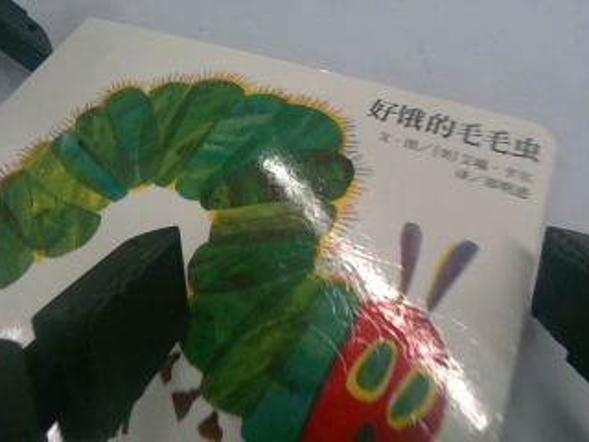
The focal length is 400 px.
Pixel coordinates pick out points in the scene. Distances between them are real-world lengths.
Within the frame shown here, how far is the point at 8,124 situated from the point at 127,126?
4.4 cm

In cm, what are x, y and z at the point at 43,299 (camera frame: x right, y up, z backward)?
(-6.6, -2.1, -11.0)

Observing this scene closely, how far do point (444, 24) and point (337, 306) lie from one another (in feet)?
0.41

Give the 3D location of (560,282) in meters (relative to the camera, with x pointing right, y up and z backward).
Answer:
(0.051, -0.012, -0.073)

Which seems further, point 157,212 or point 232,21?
point 232,21

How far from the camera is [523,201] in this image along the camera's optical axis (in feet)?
0.34

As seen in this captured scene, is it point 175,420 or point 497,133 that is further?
point 497,133

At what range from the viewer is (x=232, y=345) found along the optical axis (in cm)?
9.7

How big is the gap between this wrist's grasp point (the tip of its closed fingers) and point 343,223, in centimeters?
0.8

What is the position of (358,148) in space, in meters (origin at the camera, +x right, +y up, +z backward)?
(0.019, 0.022, -0.119)

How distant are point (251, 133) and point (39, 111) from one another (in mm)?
77

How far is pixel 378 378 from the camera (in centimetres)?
8.9

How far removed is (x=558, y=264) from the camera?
7.3cm

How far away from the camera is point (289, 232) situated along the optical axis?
0.357 feet

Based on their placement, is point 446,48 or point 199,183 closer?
point 199,183

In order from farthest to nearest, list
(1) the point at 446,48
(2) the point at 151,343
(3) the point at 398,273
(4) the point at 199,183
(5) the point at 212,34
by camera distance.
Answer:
1. (5) the point at 212,34
2. (1) the point at 446,48
3. (4) the point at 199,183
4. (3) the point at 398,273
5. (2) the point at 151,343

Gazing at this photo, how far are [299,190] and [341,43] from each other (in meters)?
0.08

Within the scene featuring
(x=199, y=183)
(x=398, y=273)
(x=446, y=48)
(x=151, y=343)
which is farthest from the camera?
(x=446, y=48)

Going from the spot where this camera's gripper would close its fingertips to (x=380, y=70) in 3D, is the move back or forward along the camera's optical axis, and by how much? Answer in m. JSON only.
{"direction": "forward", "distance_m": 0.039}

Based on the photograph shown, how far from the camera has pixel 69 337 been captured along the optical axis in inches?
2.30

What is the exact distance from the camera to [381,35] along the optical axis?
0.521 ft

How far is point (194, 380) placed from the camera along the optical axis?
0.313ft

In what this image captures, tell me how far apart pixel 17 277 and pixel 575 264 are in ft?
0.44

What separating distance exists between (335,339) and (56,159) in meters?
0.10

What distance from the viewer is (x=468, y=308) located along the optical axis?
93mm

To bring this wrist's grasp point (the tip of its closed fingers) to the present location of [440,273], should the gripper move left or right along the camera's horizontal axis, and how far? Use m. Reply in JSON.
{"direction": "right", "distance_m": 0.020}

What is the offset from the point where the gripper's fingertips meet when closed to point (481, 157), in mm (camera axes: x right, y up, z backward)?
(37, 25, -1)
